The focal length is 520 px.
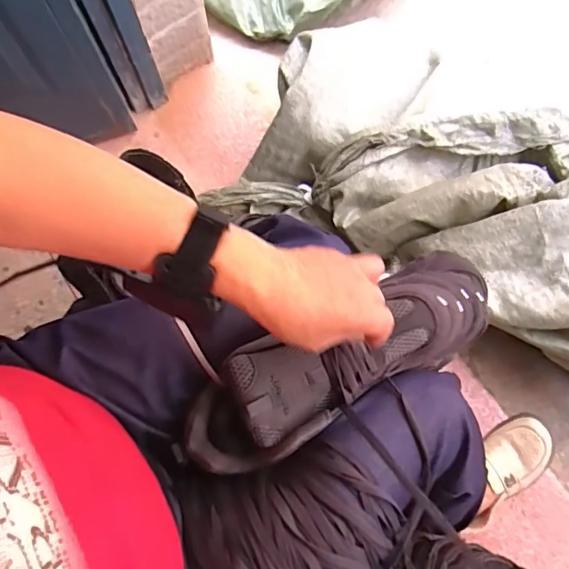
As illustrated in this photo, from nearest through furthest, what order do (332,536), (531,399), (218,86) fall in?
1. (332,536)
2. (531,399)
3. (218,86)

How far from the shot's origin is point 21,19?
73.0 centimetres

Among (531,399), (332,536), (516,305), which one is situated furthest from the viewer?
(531,399)

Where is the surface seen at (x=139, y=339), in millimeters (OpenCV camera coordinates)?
(-123, 46, 437)

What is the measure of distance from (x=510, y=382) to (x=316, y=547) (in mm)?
654

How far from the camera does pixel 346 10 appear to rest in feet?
3.834

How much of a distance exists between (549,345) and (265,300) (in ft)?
2.046

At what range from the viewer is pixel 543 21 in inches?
50.22

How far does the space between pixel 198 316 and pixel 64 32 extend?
60.8 cm

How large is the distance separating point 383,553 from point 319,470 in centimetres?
9.4

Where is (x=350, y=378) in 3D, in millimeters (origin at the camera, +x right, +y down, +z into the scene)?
(55, 78, 430)

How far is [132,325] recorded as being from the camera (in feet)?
1.489

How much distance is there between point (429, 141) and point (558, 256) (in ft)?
0.872

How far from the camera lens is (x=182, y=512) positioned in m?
0.424

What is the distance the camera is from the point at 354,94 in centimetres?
88.7

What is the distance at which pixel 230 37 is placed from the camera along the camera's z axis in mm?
1162

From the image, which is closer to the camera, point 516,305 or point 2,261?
point 516,305

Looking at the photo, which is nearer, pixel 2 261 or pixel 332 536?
pixel 332 536

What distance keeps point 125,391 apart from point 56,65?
1.933ft

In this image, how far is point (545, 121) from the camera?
0.862 metres

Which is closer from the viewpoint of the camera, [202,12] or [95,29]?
[95,29]

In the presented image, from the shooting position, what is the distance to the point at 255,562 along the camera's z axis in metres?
0.381

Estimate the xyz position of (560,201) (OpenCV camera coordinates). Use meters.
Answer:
(0.397, -0.120, 0.744)
